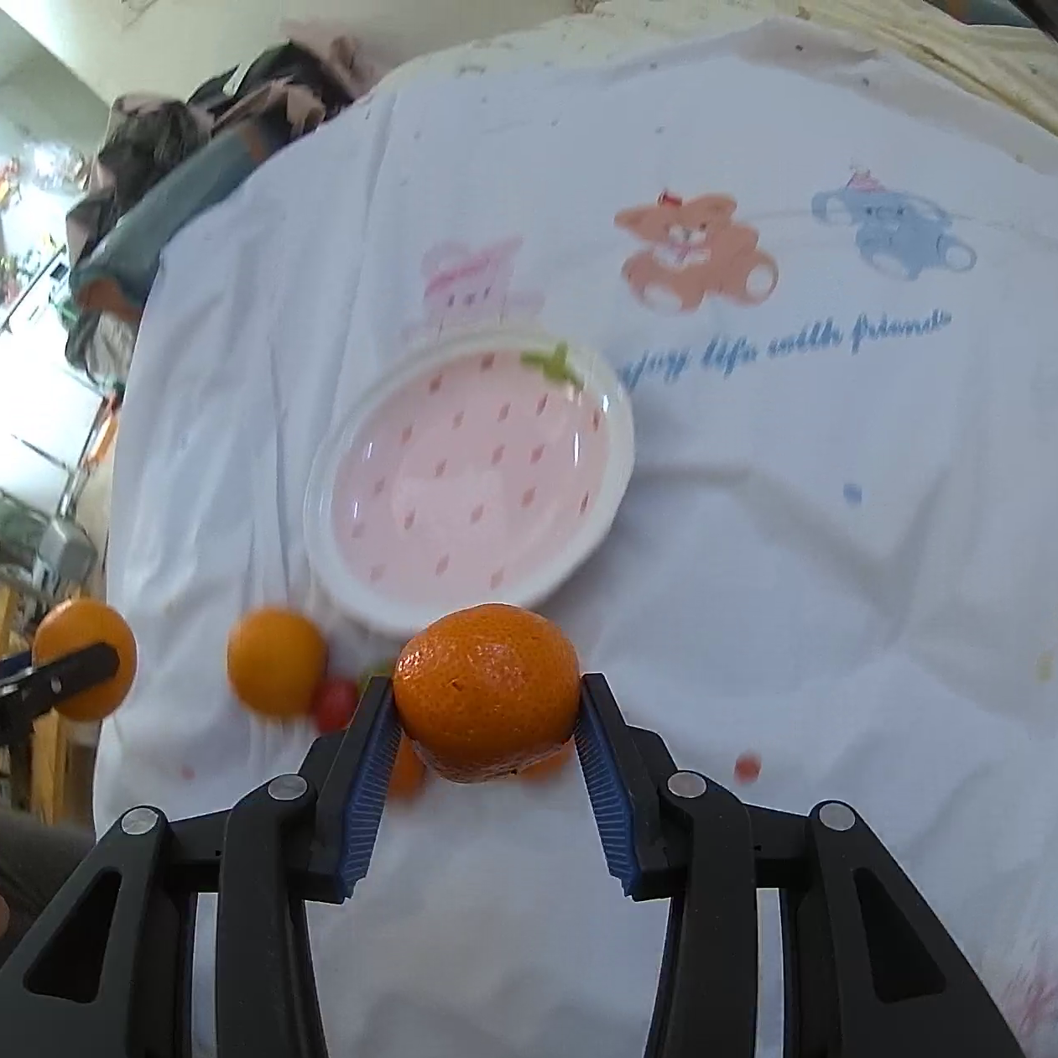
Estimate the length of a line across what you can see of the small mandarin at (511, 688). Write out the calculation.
Actual size ≈ 3.9 cm
Endpoints: (398, 709), (580, 677)
Apparent size = sqrt((580 - 398)^2 + (709 - 677)^2) = 185 px
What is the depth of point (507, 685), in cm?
9.8
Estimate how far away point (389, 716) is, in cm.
10.8
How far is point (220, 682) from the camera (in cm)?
29.3
